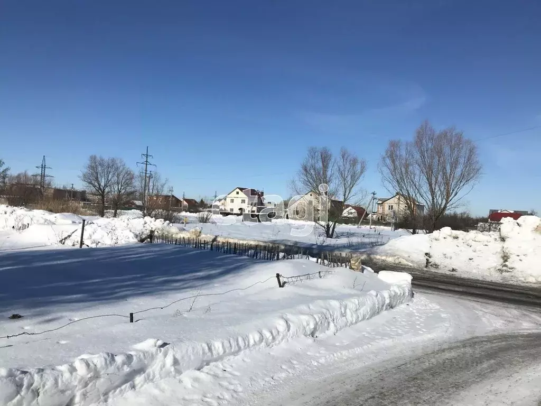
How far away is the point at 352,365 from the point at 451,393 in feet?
4.76

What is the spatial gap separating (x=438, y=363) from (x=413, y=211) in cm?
2432

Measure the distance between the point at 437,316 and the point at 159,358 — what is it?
728cm

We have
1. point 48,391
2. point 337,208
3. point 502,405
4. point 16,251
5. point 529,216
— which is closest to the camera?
point 48,391

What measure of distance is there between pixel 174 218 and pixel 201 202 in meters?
35.2

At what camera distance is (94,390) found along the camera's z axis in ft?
12.9

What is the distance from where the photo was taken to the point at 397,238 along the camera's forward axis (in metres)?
25.1

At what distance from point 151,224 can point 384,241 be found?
57.5 ft

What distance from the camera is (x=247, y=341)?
18.6ft

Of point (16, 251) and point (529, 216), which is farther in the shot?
point (529, 216)

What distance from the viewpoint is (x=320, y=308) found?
7.29m

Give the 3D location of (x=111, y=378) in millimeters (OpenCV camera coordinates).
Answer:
(-1793, 1978, 4043)

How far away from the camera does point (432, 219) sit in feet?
87.0

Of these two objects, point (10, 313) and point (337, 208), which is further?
point (337, 208)

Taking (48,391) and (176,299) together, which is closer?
(48,391)

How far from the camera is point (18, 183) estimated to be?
50.9 m

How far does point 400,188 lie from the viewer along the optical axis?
1141 inches

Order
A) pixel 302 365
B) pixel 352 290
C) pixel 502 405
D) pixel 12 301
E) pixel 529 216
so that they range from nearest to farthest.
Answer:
pixel 502 405
pixel 302 365
pixel 12 301
pixel 352 290
pixel 529 216

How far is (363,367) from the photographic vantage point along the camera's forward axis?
226 inches

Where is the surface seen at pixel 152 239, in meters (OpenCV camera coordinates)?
(-6.09, 1.89, 18.53)

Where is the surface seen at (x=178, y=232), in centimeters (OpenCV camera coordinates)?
(-730, 232, 2845)

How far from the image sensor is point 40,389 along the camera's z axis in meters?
3.60

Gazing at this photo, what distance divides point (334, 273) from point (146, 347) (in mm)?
6882
